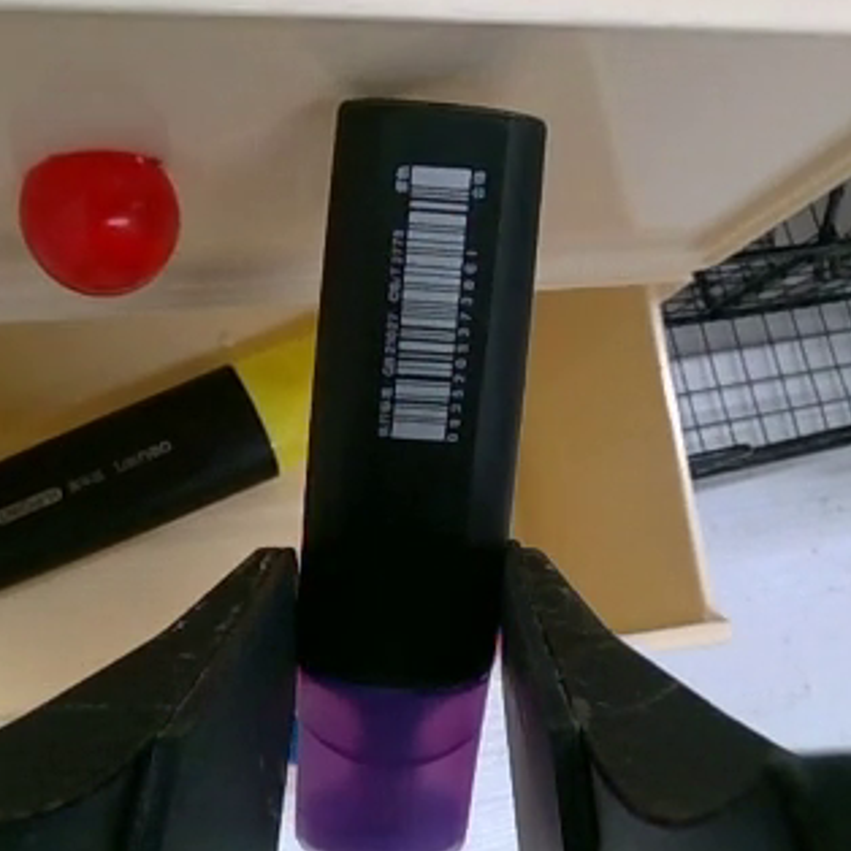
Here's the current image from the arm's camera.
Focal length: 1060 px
Should a person facing the camera turn right to look at the red knob?
yes

Suppose the image is cut in two down the middle and only the left piece is saved. Is the red knob in the saved piece?
yes

